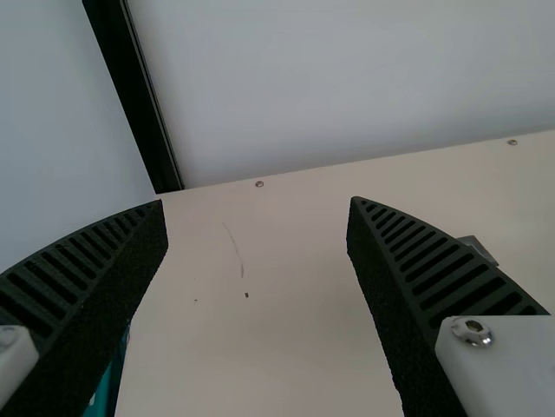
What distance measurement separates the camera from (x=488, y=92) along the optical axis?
578 millimetres

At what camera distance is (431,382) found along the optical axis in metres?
0.071

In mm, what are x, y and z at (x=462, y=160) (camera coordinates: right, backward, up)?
(303, -551, 70)

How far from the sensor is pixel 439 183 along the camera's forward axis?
0.510 m

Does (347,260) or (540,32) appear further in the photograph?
(540,32)

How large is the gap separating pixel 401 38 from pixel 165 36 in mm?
341

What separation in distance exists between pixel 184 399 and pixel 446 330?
307 mm

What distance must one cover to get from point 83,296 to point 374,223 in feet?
0.284

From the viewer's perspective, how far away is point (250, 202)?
1.666 feet

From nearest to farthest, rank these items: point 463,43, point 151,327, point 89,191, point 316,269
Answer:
point 151,327 → point 316,269 → point 463,43 → point 89,191

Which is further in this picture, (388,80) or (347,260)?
(388,80)

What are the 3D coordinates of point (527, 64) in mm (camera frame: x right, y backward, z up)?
(418, -559, 231)

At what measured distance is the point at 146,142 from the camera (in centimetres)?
49.3

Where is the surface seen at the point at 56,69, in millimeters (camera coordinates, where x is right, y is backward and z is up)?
(-297, -450, 180)

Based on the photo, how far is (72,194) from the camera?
1.876ft

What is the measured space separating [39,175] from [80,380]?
1.891 ft

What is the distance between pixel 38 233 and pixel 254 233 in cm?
43.3

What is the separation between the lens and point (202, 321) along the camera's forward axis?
36.5 cm

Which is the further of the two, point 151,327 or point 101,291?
point 151,327

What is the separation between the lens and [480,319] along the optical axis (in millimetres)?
70

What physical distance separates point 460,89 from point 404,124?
106 mm

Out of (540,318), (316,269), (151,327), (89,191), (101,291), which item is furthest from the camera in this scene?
(89,191)

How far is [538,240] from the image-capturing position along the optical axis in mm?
413
